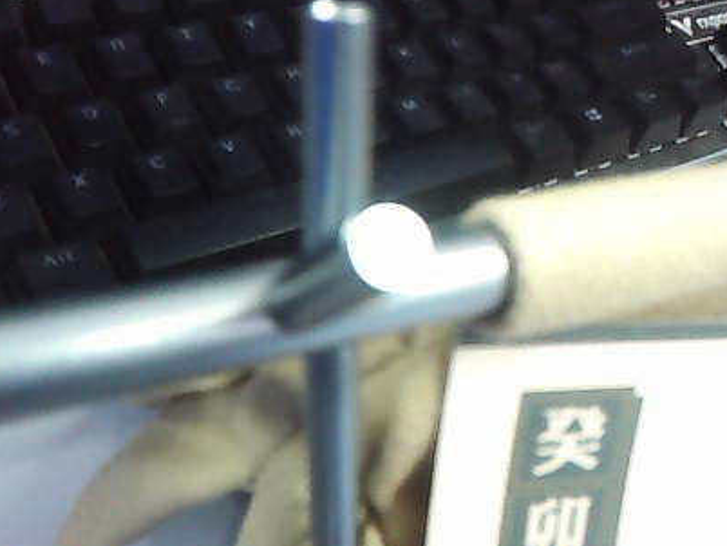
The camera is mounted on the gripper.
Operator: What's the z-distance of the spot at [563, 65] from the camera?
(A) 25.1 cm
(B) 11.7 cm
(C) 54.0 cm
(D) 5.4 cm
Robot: A
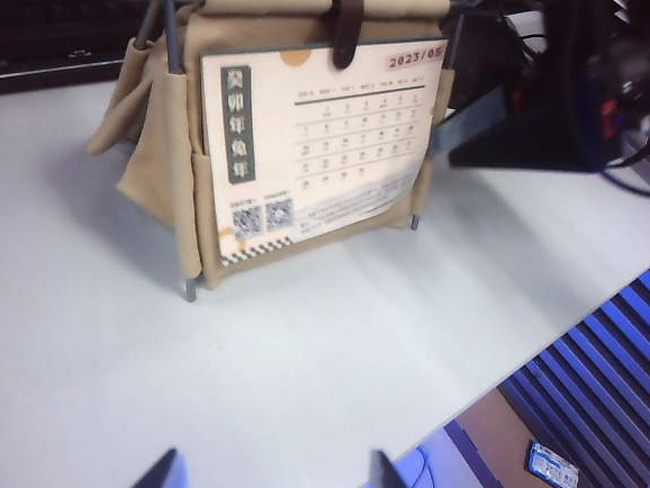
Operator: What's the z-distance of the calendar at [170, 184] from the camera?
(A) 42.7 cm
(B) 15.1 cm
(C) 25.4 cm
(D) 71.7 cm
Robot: C
